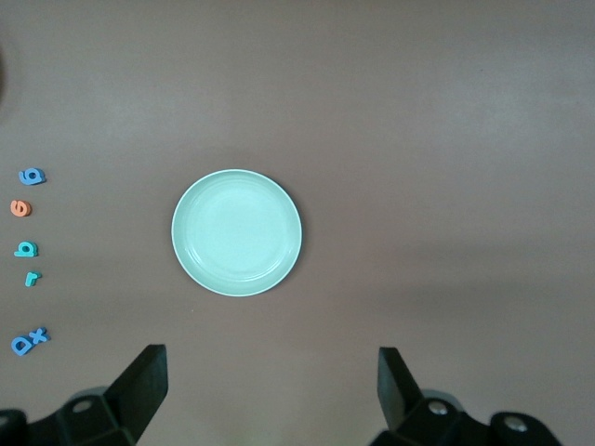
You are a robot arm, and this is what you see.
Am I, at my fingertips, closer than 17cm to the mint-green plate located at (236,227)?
No
